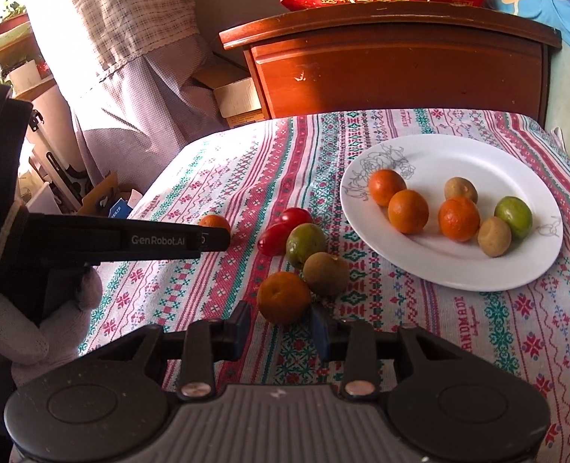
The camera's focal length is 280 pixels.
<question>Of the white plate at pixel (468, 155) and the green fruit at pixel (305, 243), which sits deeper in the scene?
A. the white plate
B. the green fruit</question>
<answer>A</answer>
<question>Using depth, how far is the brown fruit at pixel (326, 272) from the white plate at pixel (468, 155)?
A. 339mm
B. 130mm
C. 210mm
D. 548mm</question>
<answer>C</answer>
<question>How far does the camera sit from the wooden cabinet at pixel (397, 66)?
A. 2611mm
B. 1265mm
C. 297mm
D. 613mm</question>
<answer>C</answer>
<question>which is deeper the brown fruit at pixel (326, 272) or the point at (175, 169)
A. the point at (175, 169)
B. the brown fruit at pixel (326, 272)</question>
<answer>A</answer>
